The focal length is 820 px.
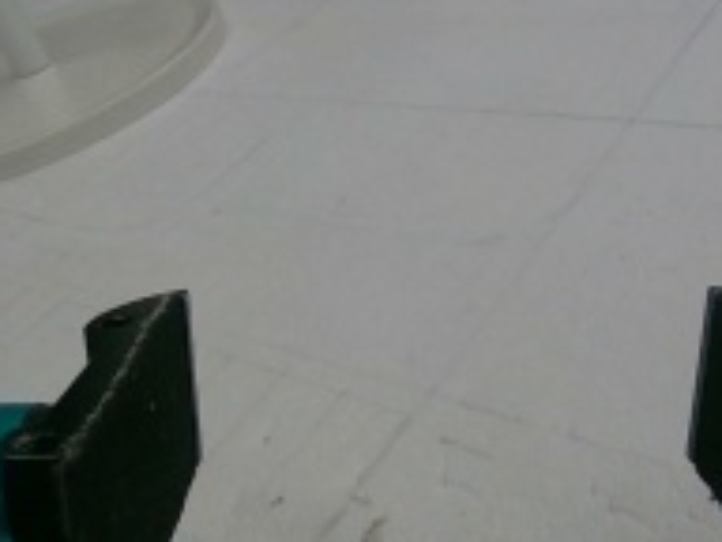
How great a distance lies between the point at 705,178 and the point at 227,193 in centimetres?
15.8

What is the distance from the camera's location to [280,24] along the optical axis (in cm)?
42.4

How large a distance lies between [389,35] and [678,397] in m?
0.25

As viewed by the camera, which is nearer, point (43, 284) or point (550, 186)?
point (550, 186)

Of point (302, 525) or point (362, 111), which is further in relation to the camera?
point (362, 111)

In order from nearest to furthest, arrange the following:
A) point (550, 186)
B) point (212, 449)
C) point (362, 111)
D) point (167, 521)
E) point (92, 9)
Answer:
point (167, 521), point (212, 449), point (550, 186), point (362, 111), point (92, 9)

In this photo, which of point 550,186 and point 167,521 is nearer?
point 167,521

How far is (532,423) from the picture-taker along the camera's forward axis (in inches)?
6.84

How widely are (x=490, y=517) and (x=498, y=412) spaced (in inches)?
1.09

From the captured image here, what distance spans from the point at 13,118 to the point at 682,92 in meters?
0.29

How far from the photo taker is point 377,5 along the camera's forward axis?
407mm

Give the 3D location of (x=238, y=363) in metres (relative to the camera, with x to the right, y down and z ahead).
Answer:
(-0.033, 0.025, 0.217)

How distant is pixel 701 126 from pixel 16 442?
228 millimetres

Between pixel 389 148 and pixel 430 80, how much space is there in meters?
0.05

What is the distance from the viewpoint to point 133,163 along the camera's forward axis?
1.105ft

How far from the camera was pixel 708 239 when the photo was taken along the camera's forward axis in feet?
0.67

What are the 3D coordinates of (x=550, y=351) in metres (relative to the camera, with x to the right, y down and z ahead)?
(0.044, 0.019, 0.189)

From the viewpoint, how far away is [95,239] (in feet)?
0.97

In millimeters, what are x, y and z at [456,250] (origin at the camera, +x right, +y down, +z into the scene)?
(27, -6, 230)

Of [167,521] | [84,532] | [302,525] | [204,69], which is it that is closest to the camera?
[84,532]

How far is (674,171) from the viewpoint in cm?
23.2

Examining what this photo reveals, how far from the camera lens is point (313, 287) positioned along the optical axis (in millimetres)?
234

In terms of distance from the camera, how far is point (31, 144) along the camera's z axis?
1.170 ft
